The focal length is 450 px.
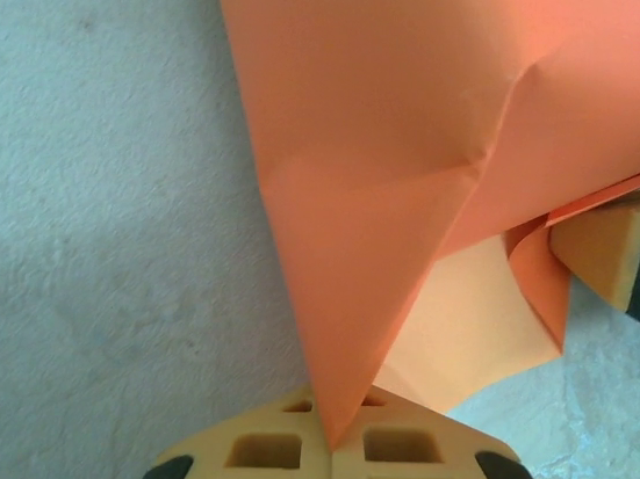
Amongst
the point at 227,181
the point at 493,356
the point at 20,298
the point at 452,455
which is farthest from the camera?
the point at 493,356

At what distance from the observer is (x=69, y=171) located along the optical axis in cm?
11.1

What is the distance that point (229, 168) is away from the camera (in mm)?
128

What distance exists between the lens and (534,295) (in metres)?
0.17

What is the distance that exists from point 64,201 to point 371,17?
8.2cm

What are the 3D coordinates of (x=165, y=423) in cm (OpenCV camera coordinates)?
(-3.7, 4.5, 11.0)

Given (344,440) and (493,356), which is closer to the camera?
(344,440)

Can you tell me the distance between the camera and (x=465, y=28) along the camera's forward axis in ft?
0.24

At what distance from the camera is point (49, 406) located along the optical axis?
101mm

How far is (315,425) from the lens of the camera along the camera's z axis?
0.07 m

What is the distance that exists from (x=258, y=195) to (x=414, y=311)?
6.1 centimetres

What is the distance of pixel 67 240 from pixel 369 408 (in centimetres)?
8.1

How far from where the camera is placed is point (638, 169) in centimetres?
11.1

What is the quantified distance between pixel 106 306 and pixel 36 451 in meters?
0.03

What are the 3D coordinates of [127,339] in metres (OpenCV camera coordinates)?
(-0.047, 0.024, 0.110)

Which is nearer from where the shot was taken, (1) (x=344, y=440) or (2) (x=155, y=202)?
(1) (x=344, y=440)

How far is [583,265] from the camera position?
0.508ft

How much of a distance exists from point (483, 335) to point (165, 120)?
12.2 centimetres

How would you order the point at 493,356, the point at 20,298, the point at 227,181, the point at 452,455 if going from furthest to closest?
1. the point at 493,356
2. the point at 227,181
3. the point at 20,298
4. the point at 452,455

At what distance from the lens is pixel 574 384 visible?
0.552ft

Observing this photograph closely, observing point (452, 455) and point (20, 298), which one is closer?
point (452, 455)

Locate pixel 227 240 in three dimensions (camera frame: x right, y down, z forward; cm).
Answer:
(-2.5, 0.0, 12.4)
